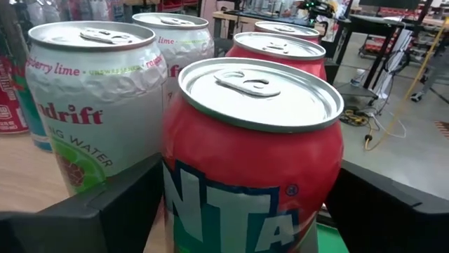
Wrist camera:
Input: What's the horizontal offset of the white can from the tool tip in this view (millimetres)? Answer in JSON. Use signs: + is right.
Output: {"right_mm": -67}
